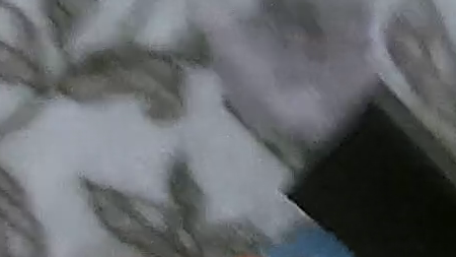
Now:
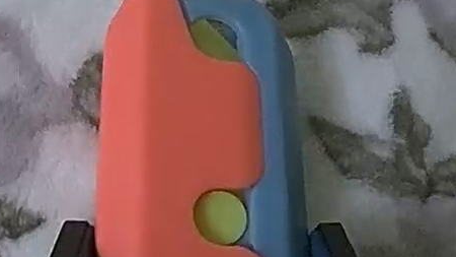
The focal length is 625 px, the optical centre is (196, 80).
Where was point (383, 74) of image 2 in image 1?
[165, 140]
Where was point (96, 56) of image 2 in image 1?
out of view
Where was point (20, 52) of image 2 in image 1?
out of view
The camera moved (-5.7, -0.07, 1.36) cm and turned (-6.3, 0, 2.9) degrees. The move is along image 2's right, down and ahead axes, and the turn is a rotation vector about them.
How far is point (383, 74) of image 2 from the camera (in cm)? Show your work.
In image 1: (165, 140)
Lens distortion: too large to triangulate
Depth by eye ≈ 15.7 cm
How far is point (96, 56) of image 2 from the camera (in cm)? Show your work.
In image 1: out of view, so can't triangulate
Depth by eye ≈ 14.7 cm
